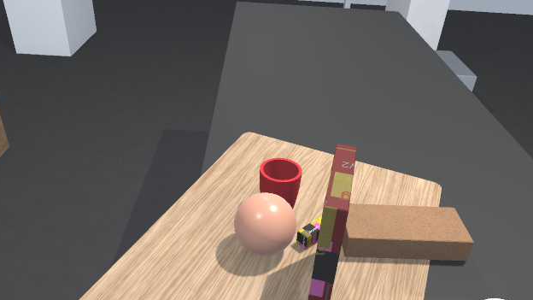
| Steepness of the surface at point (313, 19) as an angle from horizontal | 0° |
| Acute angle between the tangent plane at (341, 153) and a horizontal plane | 0° |
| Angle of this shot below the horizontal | 32° |
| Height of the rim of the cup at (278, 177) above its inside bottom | 57 mm |
